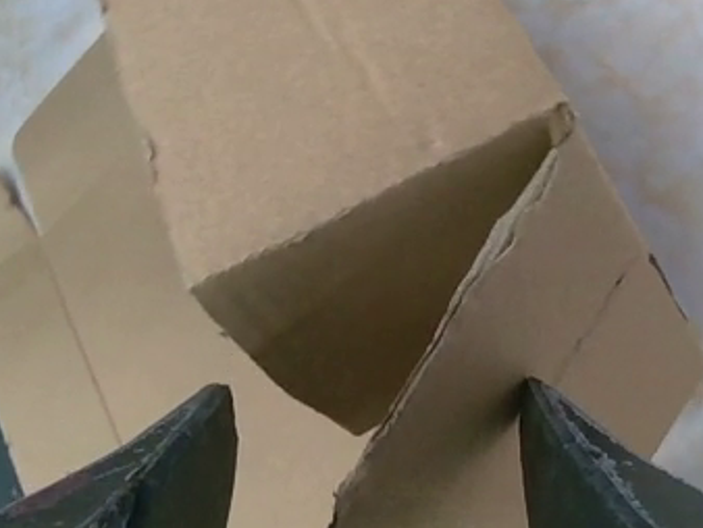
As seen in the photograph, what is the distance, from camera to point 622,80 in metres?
0.33

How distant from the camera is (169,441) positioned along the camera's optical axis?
0.11 meters

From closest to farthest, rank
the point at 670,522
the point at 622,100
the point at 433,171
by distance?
the point at 670,522 < the point at 433,171 < the point at 622,100

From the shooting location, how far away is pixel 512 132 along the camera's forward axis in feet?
0.36

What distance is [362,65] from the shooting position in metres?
0.12

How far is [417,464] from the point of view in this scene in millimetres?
135

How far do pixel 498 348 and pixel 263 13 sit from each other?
0.07 m

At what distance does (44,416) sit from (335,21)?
1.168ft

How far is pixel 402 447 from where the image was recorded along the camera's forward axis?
0.421 feet

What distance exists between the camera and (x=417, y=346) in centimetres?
13.9

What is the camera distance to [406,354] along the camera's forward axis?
0.462ft

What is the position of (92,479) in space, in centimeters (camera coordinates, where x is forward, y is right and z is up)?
(9.9, -3.1, -2.6)

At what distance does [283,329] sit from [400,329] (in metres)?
0.02

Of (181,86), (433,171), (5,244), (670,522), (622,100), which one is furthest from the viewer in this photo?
(5,244)

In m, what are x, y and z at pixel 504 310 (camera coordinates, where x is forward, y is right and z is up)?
(0.128, 0.024, -0.007)

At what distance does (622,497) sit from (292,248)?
55mm

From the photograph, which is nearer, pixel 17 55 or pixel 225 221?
pixel 225 221

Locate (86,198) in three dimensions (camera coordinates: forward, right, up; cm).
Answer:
(44.2, -14.0, 3.4)

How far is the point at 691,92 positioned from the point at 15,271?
1.154 feet

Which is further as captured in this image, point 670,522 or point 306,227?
point 306,227

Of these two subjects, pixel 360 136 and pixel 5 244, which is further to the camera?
pixel 5 244

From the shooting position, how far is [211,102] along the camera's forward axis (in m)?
0.13
